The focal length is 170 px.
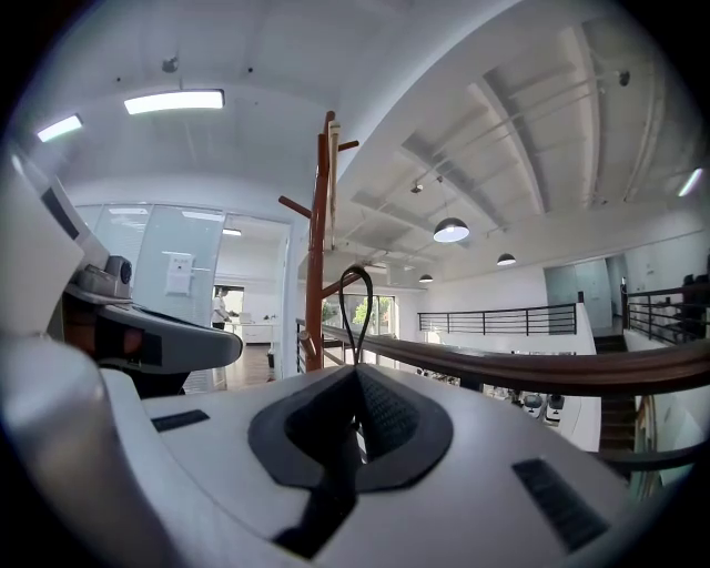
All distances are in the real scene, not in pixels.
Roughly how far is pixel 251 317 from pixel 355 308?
11.503 ft

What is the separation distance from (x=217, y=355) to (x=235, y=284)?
4.711 m

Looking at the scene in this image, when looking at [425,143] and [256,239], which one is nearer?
[425,143]

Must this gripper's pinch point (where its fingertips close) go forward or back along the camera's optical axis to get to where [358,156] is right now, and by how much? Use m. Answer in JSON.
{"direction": "forward", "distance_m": 0.910}

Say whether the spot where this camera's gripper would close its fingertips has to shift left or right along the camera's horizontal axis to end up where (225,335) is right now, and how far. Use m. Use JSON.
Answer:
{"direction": "left", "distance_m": 0.087}

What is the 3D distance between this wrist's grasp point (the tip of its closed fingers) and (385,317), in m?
6.451

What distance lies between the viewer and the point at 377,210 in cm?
343.4

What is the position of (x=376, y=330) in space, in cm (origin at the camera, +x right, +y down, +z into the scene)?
(77.3, 182.3, 621.7)

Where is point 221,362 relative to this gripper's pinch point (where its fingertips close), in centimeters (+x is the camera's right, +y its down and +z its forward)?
(-9.2, 0.6, -1.0)

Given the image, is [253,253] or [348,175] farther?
[253,253]

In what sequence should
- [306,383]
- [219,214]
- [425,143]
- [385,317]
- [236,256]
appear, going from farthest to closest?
[385,317] → [236,256] → [425,143] → [219,214] → [306,383]

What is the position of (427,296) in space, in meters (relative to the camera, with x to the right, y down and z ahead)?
(2.809, 0.573, 6.291)

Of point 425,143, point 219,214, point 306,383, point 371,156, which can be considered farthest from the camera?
point 425,143

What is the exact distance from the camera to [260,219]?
6.783ft

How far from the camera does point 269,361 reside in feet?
9.394

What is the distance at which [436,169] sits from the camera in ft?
7.930

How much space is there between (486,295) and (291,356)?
215.26 inches

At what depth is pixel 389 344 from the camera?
657mm

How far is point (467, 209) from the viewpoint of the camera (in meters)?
3.393

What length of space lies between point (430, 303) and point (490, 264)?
2.619 metres

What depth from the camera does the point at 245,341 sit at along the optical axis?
150.46 inches

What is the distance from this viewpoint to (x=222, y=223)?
181.3 centimetres

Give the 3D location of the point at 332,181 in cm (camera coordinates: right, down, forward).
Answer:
(-5.9, -24.7, 37.1)

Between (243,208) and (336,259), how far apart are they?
3674mm

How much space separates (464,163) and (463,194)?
2.400 feet

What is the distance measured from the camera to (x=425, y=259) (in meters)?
5.836

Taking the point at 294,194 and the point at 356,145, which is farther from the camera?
the point at 294,194
